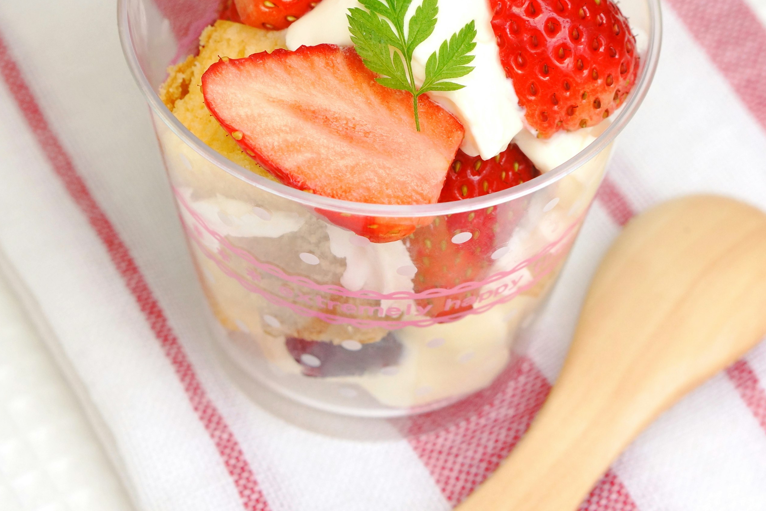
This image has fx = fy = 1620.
<question>Estimate how far from the lens the herb sprig at (x=399, y=41) is.
(a) 33 cm (b) 22 cm (c) 51 cm</question>
<answer>b</answer>
<question>Find the distance between the strawberry at (x=553, y=19) and the camera.
(a) 13 cm (b) 8 cm (c) 22 cm</question>
<answer>c</answer>
<question>Say the depth of the halved strawberry at (x=334, y=130).
(a) 15 cm (b) 22 cm</question>
<answer>b</answer>
<question>How far into the scene is the surface at (x=706, y=133), counting from the camera?
(a) 18 cm (b) 30 cm</question>
<answer>b</answer>
<question>Quick check: how far is the strawberry at (x=553, y=19) from the halved strawberry at (x=334, y=130)?
(a) 3 cm (b) 10 cm (c) 18 cm (d) 6 cm</question>
<answer>a</answer>
